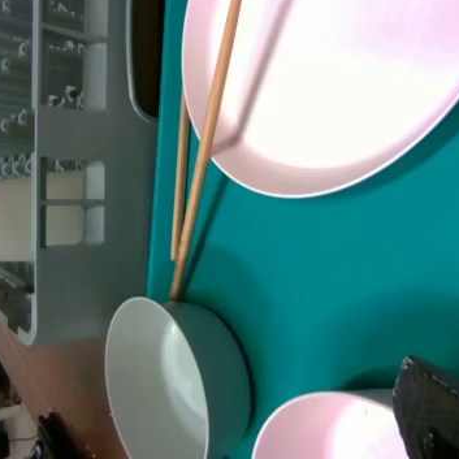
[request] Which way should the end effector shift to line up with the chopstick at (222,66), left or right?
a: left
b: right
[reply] b
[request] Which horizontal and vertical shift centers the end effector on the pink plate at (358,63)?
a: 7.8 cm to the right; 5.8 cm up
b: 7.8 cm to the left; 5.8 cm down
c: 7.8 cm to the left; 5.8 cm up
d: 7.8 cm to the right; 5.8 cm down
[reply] a
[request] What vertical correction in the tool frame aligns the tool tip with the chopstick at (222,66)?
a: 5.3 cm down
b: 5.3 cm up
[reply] b
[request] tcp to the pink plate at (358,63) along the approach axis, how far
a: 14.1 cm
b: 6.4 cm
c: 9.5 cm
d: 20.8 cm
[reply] a
